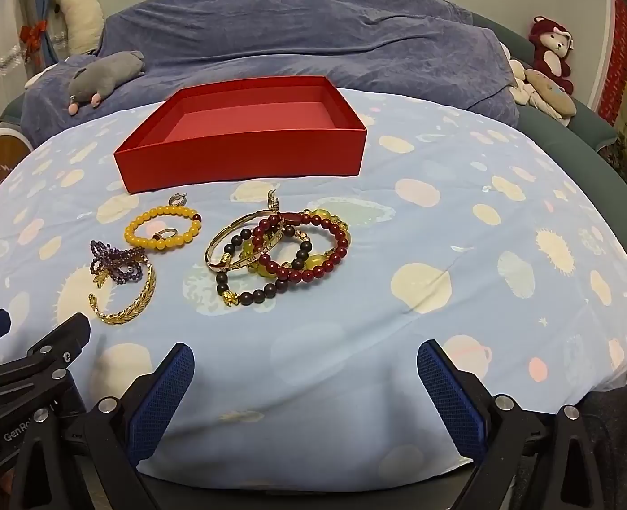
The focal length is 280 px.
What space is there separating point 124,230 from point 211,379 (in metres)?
0.162

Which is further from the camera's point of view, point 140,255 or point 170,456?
point 140,255

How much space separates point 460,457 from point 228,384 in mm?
135

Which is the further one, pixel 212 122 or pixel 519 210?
pixel 212 122

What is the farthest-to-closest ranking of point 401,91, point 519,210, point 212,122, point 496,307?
point 401,91 → point 212,122 → point 519,210 → point 496,307

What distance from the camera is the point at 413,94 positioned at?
85.7 cm

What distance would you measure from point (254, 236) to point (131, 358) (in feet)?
0.376

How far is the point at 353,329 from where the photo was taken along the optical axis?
0.158 meters

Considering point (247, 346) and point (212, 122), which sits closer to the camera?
point (247, 346)

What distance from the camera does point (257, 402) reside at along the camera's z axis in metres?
0.127

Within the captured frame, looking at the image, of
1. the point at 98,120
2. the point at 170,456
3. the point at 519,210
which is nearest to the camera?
the point at 170,456

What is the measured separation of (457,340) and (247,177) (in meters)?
0.222

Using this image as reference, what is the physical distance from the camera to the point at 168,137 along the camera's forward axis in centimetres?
32.9

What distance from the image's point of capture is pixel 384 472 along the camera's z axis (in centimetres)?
10.4

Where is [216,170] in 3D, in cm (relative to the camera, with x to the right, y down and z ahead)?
(-9.0, -7.9, 24.1)

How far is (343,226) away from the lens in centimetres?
20.9

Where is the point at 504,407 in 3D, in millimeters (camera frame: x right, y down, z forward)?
(59, 46, 61)

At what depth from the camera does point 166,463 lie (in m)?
0.098

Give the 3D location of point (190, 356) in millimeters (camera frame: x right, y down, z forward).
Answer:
(-56, 46, 112)

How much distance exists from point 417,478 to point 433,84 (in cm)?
115.8

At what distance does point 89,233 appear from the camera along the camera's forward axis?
203 mm

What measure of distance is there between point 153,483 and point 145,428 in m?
0.079

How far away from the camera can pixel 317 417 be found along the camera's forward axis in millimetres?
123
